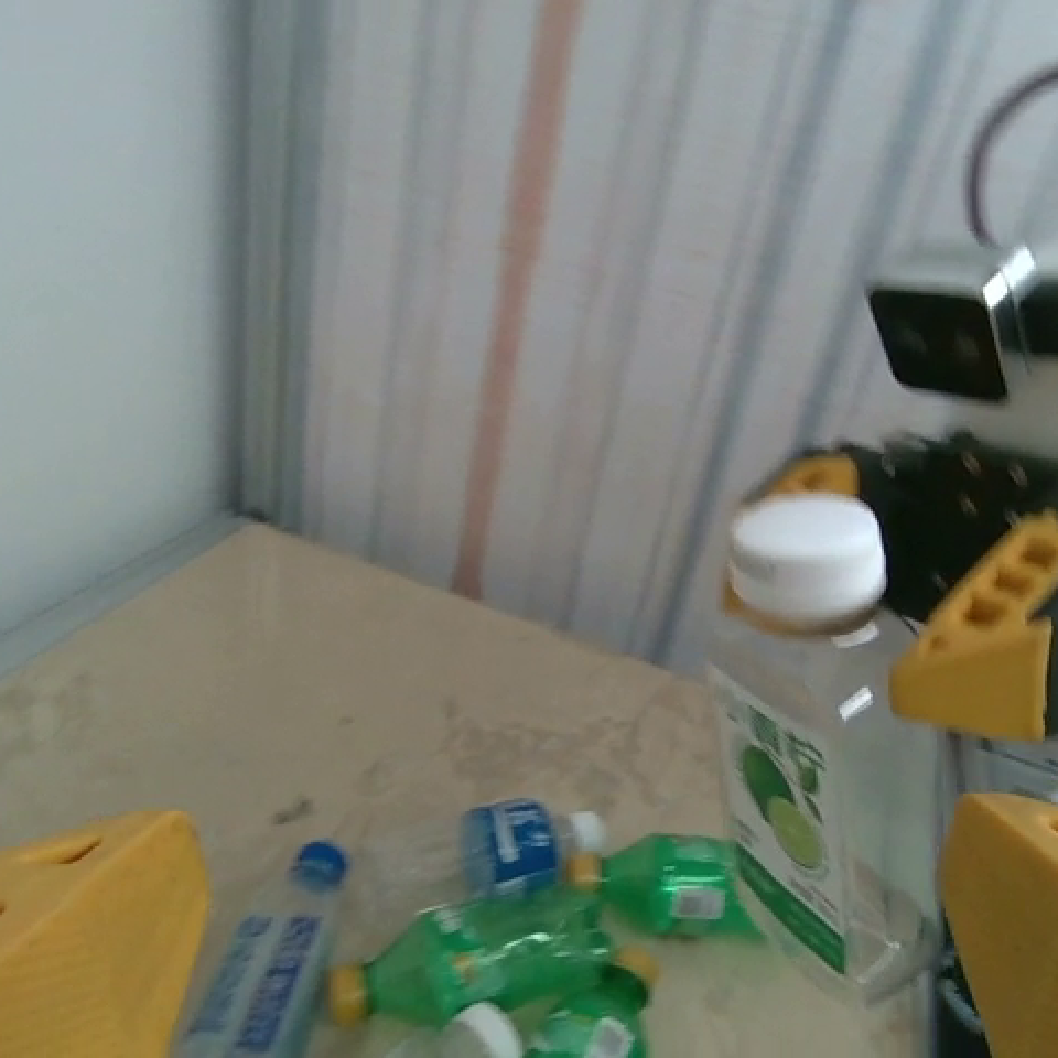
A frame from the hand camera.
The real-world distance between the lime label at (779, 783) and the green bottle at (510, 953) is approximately 288 millimetres.
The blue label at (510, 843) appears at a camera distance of 536 millimetres.
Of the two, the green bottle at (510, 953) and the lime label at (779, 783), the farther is the green bottle.
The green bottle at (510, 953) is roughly 52 millimetres across.
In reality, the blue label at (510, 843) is 58 millimetres wide.
